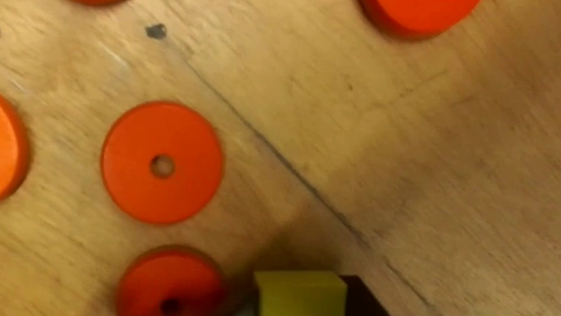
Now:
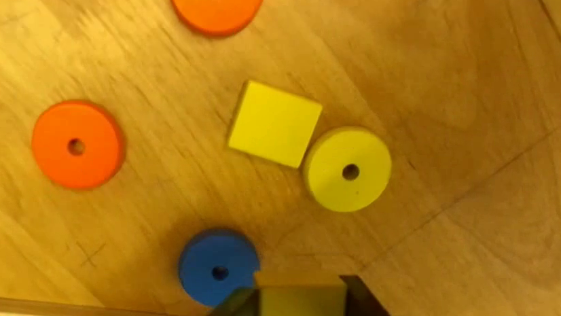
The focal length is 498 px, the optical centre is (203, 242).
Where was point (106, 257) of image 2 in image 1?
out of view
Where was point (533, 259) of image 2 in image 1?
out of view
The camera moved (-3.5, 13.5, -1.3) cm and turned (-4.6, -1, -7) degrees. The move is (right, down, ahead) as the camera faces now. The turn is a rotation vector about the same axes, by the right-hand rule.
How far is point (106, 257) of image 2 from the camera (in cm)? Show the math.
Same point in image 1: out of view, so can't triangulate
Depth ≈ 23.4 cm
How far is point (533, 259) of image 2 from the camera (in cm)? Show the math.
Same point in image 1: out of view, so can't triangulate
Depth ≈ 24.0 cm
